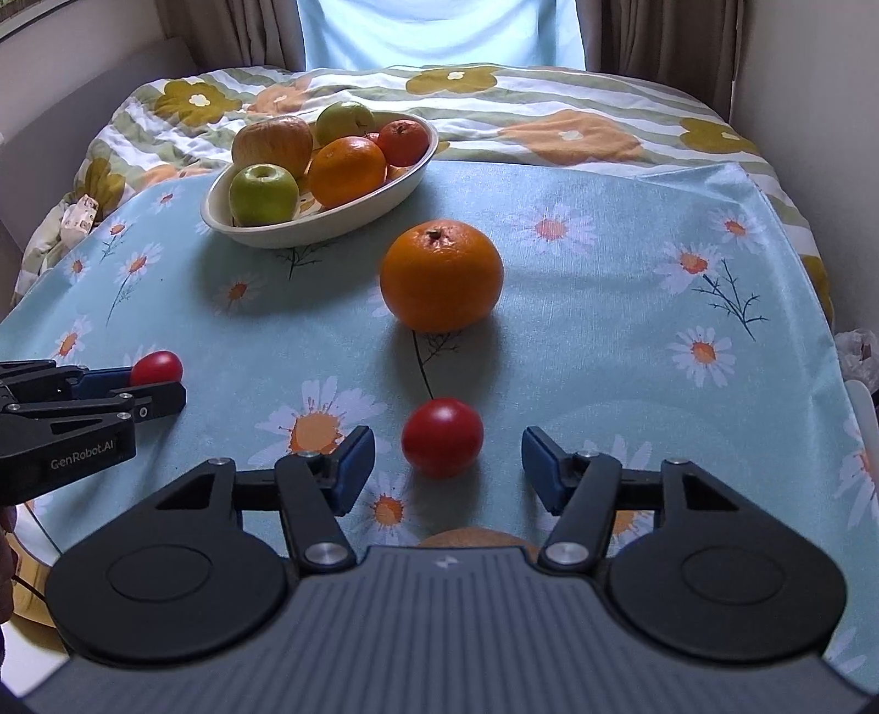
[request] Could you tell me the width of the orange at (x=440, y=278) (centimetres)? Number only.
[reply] 6.0
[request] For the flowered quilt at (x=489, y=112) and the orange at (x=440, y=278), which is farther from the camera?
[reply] flowered quilt
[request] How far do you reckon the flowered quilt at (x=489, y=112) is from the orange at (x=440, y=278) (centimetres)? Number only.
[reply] 82.1
